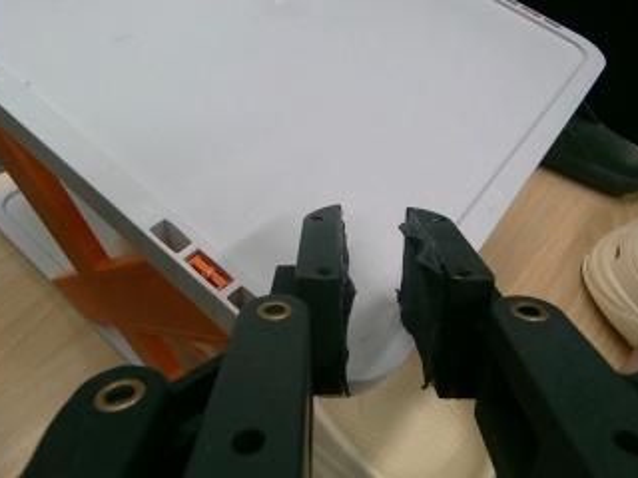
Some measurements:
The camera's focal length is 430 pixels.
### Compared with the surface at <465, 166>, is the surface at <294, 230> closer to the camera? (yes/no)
yes

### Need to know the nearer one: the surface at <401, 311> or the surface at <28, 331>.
the surface at <401, 311>

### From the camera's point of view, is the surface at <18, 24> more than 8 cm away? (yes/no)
yes

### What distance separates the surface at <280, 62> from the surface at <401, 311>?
11.4 cm

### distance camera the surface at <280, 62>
16.6 cm

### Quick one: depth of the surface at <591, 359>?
6.0 cm

